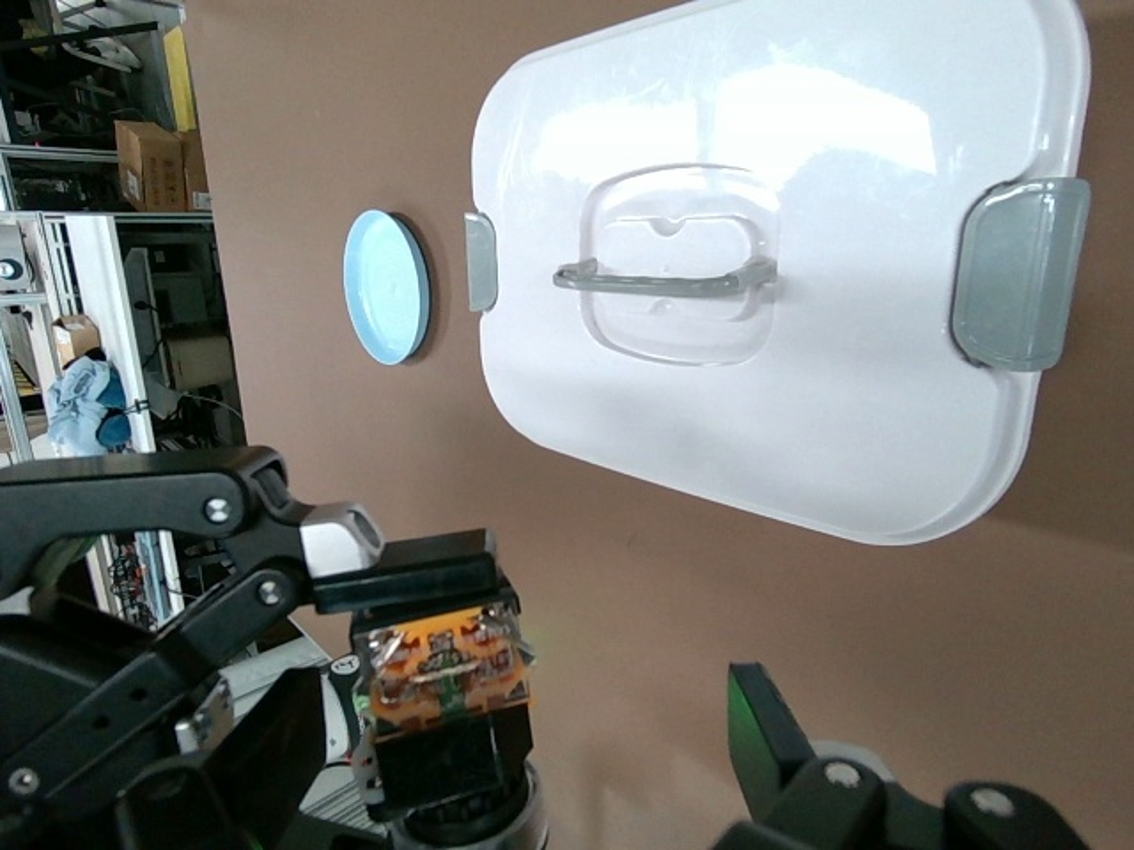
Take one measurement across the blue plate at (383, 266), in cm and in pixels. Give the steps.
Real span ≈ 18.2 cm
Opposite edges: (381, 214), (392, 364)
Span in the image = √((392 - 381)² + (364 - 214)²) = 150 px
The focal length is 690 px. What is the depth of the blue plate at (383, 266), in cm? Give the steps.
Depth = focal length · real span / span in the image = 690 · 18.2 / 150 = 83.7 cm
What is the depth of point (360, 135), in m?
0.84
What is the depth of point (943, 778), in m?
0.46
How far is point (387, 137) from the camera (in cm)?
79.7
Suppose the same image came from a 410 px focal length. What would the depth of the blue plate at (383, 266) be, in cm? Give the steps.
Depth = focal length · real span / span in the image = 410 · 18.2 / 150 = 49.7 cm
